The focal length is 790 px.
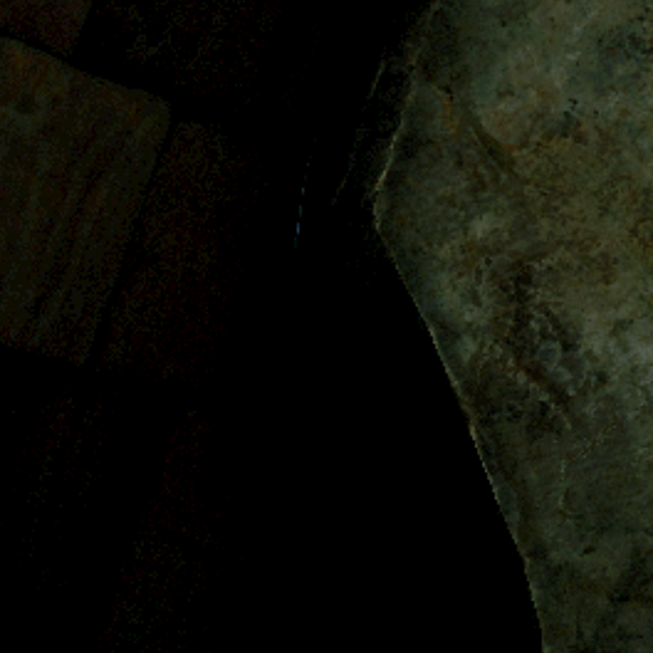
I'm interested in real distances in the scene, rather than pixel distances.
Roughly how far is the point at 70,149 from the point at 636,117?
2026mm

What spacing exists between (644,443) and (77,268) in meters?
2.12

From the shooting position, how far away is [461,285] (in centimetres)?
288

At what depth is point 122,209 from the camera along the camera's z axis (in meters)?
3.11

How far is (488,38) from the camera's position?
2876 mm

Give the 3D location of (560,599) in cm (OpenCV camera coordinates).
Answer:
(74, 92, 304)

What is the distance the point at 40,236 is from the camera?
3.01 m

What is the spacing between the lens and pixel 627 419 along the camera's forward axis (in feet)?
9.83

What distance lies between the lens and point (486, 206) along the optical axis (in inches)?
113

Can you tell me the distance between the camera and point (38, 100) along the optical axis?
2.97m

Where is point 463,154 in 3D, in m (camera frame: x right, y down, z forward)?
(0.43, -0.60, 2.87)

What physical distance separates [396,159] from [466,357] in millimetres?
719

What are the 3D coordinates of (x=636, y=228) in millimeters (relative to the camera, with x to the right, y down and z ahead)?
(981, -344, 2951)

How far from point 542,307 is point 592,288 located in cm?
17

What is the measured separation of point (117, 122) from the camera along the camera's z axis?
3071 millimetres

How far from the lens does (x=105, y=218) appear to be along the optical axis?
122 inches
